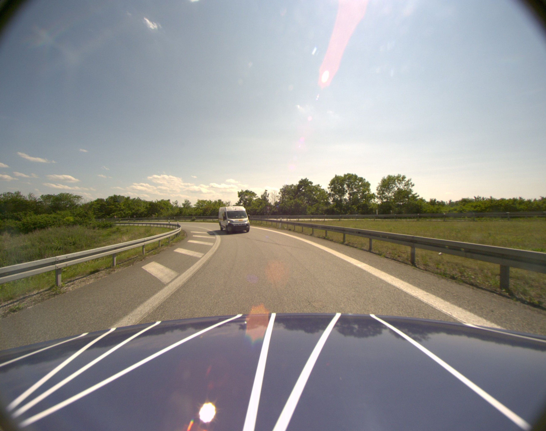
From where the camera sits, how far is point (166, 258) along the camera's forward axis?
328 inches

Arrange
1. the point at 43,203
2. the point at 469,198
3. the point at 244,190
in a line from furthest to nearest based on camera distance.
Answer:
the point at 43,203 > the point at 244,190 > the point at 469,198

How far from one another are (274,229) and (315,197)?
2919 centimetres

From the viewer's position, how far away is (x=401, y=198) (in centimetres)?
3068

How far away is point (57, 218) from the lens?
40698mm

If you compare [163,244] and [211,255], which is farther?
[163,244]

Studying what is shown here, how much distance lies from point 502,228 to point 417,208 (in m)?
18.4

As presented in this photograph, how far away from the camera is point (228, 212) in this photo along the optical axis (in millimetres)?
17462

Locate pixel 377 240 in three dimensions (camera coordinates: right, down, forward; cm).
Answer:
(362, 81, 670)

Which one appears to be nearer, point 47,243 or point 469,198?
point 47,243

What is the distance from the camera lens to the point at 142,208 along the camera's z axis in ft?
249

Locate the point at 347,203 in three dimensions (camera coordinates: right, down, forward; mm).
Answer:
(13812, -2602, 36240)

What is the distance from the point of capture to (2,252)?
22.7 m

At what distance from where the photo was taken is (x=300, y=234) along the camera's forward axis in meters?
13.9

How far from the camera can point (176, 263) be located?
7315 mm

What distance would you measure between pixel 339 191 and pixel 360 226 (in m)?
22.9

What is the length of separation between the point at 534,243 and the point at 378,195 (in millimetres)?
28387

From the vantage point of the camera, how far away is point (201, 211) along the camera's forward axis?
6647 cm

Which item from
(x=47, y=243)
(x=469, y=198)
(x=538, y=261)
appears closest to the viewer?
(x=538, y=261)

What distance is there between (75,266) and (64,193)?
105 m

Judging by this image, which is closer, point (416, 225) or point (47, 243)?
point (416, 225)

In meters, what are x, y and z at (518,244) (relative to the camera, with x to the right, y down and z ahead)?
(9.72, 1.07, 7.64)

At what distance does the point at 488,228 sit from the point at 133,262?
1979 cm
